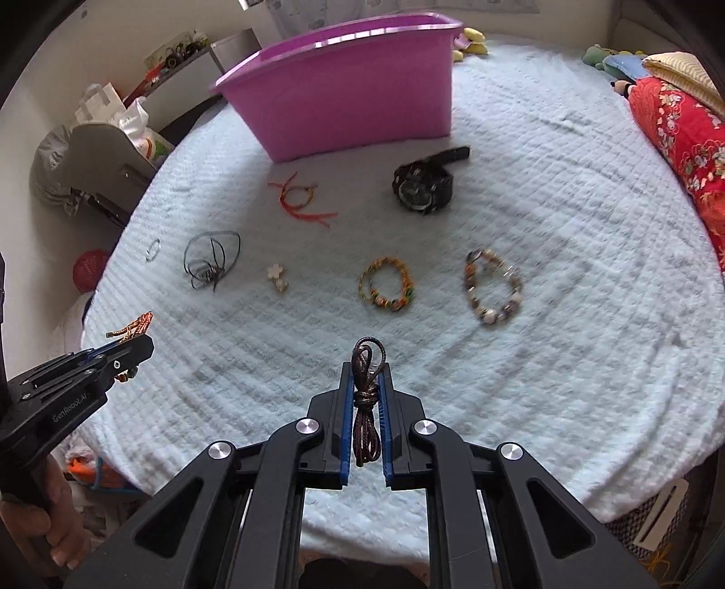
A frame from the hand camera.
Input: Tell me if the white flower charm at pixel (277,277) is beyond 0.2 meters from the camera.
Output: yes
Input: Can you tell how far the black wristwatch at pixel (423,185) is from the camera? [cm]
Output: Maybe 26.7 centimeters.
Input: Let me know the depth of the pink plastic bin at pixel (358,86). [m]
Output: Approximately 0.274 meters.
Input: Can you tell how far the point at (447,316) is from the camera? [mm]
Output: Depth: 239 millimeters.
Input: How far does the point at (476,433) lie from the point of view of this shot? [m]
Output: Around 0.192 meters.
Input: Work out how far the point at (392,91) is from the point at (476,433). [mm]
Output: Best guess: 395 millimeters.
